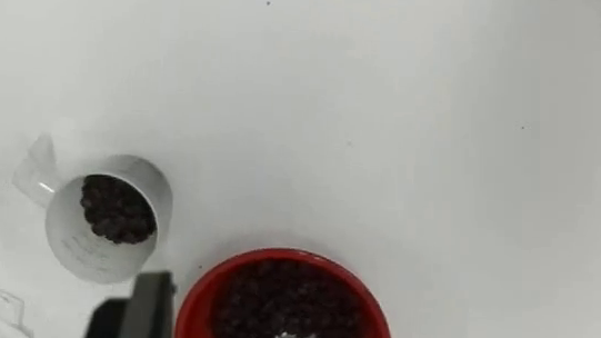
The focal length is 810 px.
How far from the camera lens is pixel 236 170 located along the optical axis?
2.069 ft

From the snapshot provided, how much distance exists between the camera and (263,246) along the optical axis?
0.645 metres

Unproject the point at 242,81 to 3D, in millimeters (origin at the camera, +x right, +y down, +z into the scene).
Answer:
(-44, -65, 613)

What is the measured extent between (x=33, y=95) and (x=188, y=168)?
0.134 m

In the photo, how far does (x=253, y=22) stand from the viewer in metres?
0.603

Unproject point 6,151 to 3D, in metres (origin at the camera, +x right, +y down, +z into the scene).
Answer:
(-0.236, -0.014, 0.639)

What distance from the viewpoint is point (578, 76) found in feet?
1.965

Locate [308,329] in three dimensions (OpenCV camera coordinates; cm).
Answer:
(0.6, 13.0, 65.4)

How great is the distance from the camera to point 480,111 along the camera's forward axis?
0.609 m

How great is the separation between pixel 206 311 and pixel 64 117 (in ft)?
0.626

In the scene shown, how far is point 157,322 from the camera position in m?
0.132

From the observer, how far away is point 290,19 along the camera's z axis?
23.65 inches

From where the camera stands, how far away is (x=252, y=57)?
0.609m

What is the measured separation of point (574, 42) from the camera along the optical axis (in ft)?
1.946

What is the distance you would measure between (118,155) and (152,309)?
0.513m

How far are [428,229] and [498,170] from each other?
0.068 m

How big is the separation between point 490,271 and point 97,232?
31.0 centimetres

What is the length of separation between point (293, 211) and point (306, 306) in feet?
0.255
